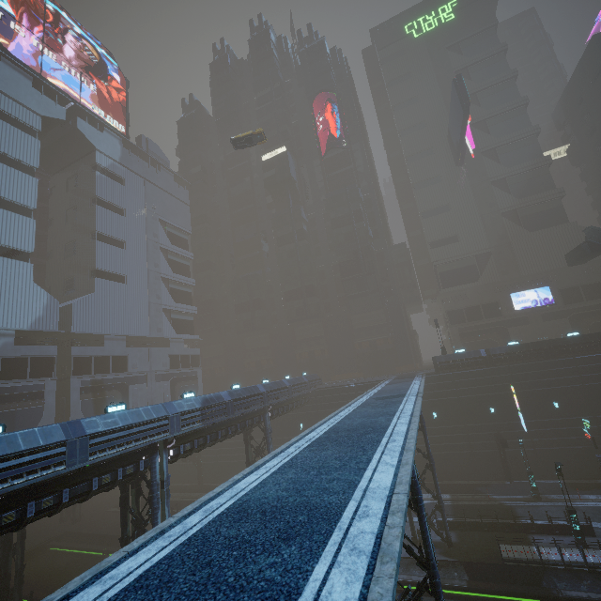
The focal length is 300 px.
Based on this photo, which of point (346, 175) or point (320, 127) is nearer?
point (346, 175)

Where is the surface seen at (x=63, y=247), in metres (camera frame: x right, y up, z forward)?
(-37.97, 8.50, 48.12)

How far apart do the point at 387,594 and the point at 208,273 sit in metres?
70.3

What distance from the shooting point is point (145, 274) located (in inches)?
2055

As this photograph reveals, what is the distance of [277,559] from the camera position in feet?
15.1

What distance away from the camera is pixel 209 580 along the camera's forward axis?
4.33 meters

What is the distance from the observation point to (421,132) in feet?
190

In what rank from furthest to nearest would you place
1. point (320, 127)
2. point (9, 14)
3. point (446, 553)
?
point (320, 127) > point (9, 14) > point (446, 553)

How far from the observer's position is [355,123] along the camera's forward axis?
6388cm

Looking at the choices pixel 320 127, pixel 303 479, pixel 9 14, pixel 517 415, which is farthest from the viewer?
pixel 320 127

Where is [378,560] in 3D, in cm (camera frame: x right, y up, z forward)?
(109, -361, 418)

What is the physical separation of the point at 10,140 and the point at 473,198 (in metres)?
68.4

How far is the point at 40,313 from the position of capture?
120ft

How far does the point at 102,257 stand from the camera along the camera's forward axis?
45.6 metres

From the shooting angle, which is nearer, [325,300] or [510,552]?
[510,552]

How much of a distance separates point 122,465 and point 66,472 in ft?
11.7

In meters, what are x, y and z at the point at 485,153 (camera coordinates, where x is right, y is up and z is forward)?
(32.92, 26.09, 53.34)

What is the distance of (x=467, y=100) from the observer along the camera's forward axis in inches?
1655

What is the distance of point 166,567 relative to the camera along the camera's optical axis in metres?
4.81

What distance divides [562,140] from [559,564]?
71.5m

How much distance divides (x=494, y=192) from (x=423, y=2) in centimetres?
4462

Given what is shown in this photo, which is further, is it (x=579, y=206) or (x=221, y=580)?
(x=579, y=206)

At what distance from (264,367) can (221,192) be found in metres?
44.8
